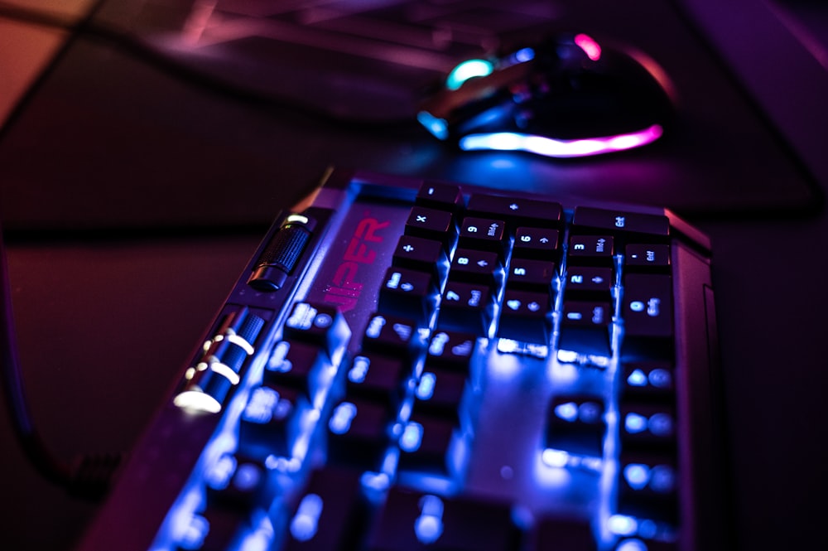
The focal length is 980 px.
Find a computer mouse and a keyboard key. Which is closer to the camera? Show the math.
Computer mouse: pixel (554, 100), depth: about 45.4 cm
Keyboard key: pixel (621, 221), depth: about 36.5 cm
Depths: 36.5 < 45.4
Closer to the camera: keyboard key
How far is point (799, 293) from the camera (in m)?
0.377
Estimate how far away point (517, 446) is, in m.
0.314
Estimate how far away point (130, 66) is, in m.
0.527
